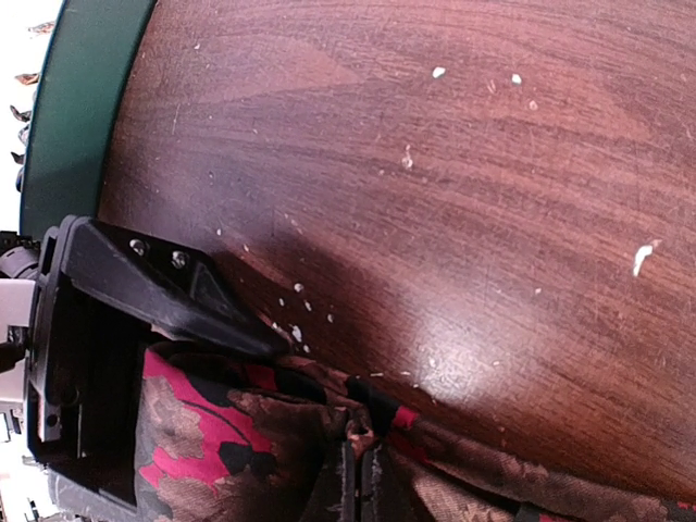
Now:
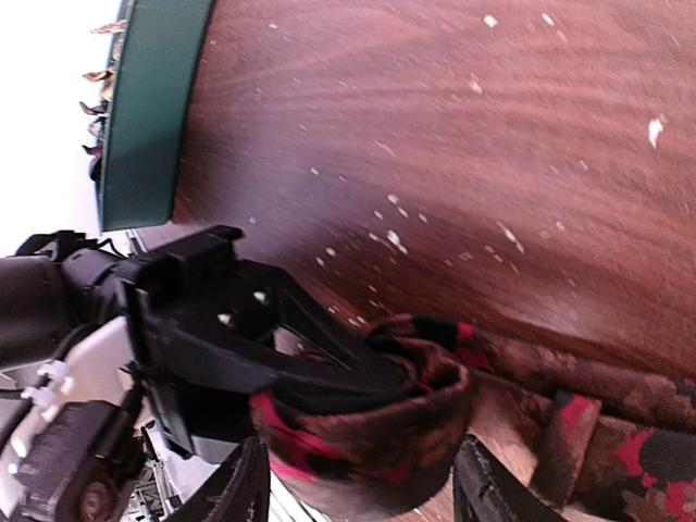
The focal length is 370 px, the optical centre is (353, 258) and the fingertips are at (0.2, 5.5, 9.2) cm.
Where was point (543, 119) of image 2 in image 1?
[493, 222]
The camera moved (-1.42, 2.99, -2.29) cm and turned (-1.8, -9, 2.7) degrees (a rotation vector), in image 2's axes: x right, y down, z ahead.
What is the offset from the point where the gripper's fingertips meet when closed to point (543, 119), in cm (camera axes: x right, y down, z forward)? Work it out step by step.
In image 1: (493, 222)
Lens distortion: too large to triangulate
Depth by eye ~ 9.7 cm
Right of the camera ~ 5.8 cm
Down from the camera ~ -4.3 cm
From the fingertips = (right, down, depth) - fingertips = (5.8, -4.3, 9.7) - (0.2, 5.5, 9.2) = (5.6, -9.8, 0.5) cm
Between the fingers? no
